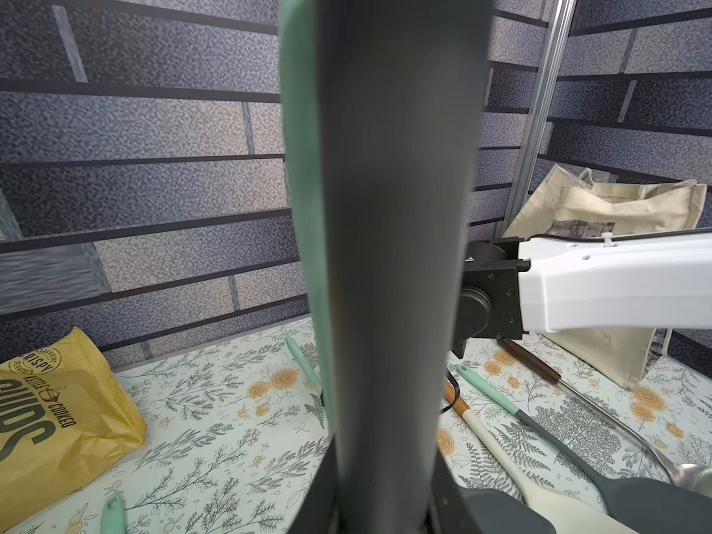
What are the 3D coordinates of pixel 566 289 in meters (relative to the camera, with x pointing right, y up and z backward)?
(0.143, -0.014, -0.195)

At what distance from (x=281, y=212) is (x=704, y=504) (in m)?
0.663

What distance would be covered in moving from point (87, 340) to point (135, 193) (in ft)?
0.688

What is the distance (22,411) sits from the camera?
1.165ft

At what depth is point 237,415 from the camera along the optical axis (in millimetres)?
438

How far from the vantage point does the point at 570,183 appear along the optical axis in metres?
0.499

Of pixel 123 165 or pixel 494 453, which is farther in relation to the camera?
pixel 123 165

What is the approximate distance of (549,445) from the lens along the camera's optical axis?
393mm

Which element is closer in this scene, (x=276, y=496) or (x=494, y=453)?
(x=276, y=496)

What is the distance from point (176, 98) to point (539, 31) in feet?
2.468

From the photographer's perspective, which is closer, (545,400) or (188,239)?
(545,400)

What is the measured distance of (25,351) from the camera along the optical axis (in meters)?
0.480

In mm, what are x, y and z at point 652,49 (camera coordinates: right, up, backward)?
(554, 381, -522)

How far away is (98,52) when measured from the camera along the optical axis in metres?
0.386

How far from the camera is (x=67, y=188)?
1.393 feet

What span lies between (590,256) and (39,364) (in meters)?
0.625

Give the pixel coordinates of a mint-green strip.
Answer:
(302, 207)

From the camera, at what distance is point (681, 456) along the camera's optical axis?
0.374m
